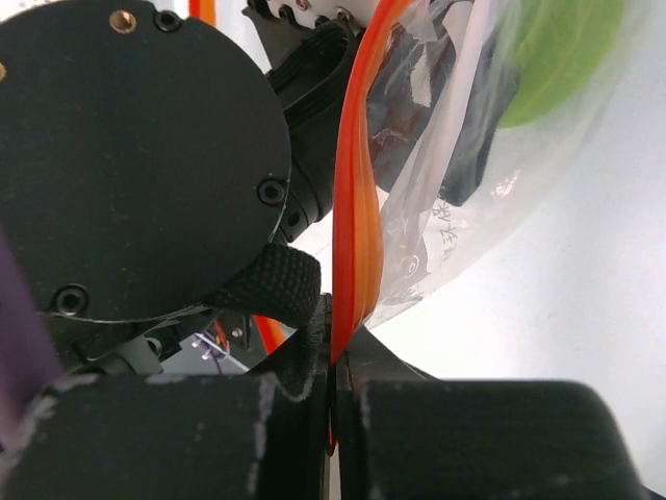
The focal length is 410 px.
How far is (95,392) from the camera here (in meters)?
0.034

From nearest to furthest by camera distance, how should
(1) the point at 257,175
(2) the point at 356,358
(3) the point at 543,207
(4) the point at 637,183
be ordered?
(2) the point at 356,358
(1) the point at 257,175
(4) the point at 637,183
(3) the point at 543,207

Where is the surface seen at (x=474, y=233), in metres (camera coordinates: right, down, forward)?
(0.106, -0.011, 0.314)

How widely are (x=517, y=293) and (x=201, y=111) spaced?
11.41 inches

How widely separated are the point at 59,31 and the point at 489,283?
31.8 cm

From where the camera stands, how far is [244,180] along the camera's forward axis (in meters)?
0.111

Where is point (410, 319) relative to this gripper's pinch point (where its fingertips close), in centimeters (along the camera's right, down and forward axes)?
(7.3, 5.2, 24.8)

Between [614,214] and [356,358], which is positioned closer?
[356,358]

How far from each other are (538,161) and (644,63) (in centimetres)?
7.5

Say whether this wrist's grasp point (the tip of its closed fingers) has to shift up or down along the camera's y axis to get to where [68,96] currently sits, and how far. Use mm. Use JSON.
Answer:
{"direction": "up", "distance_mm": 49}

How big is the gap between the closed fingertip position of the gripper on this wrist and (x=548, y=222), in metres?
0.210

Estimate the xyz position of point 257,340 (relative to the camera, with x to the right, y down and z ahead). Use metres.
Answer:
(-0.111, 0.129, 0.574)

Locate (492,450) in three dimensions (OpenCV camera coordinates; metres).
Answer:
(0.012, 0.015, 0.031)

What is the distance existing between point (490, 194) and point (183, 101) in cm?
24.8

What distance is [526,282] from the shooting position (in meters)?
0.315

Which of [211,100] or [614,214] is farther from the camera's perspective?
[614,214]

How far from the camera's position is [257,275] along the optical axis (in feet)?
0.394

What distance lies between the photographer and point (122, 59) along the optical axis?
3.48 inches

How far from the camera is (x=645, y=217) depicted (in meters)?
0.254

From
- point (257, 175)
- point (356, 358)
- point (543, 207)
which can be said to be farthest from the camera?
point (543, 207)

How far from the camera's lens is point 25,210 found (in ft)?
0.302

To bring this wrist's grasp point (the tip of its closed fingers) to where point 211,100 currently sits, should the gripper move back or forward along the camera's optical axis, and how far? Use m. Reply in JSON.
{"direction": "back", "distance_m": 0.044}

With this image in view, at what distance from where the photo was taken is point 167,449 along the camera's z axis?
31 millimetres

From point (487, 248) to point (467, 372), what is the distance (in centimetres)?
13.2

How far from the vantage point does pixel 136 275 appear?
0.338 ft

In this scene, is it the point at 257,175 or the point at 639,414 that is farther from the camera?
the point at 639,414

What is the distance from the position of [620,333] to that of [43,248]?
13.32 inches
